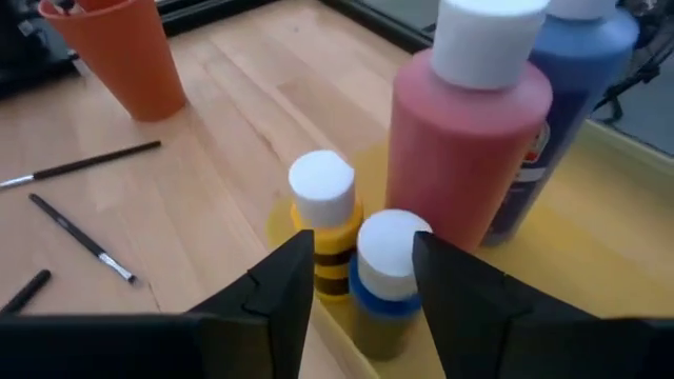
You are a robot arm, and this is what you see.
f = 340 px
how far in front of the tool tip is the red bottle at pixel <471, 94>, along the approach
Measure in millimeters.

~6 millimeters

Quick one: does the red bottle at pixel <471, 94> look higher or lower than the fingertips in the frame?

higher

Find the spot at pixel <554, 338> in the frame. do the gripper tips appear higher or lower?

higher

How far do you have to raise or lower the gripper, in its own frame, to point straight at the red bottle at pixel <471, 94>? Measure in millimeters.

46 millimeters up

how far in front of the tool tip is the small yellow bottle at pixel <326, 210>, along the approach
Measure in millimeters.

~27 millimeters

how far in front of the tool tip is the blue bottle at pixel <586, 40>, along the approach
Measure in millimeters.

~32 millimeters

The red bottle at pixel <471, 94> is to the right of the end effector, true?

yes

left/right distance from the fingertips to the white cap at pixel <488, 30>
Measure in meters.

0.028 meters right

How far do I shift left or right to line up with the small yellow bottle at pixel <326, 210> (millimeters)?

14 millimeters left

